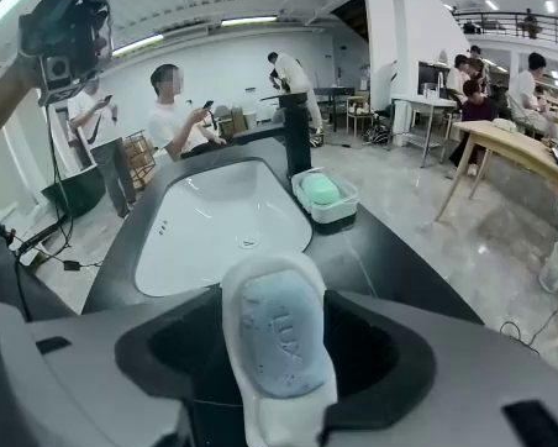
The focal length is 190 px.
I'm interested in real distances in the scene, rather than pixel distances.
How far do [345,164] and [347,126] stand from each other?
1.568 metres

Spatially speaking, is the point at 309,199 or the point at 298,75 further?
the point at 298,75

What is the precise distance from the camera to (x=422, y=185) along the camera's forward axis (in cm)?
157.5

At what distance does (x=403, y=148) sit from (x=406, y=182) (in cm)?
106.5

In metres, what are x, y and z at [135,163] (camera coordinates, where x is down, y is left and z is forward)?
(-0.982, 2.502, 2.614)

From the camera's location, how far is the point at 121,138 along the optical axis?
1.547 metres

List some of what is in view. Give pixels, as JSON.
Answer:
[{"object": "clear holder", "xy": [331, 214]}, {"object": "white soap dish", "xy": [288, 434]}]

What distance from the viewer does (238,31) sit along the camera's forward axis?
2.995m

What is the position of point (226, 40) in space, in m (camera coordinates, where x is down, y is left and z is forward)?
(-4.491, 1.309, 3.196)

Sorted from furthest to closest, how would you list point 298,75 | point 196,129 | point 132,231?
point 298,75 > point 196,129 > point 132,231

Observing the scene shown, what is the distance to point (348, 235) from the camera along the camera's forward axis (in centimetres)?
25.4

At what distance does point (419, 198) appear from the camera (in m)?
1.455

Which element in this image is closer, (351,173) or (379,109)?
(351,173)

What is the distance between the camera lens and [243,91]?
13.756ft

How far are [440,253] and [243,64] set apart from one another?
5.449m

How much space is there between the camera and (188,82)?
3.615 metres

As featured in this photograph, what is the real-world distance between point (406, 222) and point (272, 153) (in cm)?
124.9

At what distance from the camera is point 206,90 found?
12.803 feet
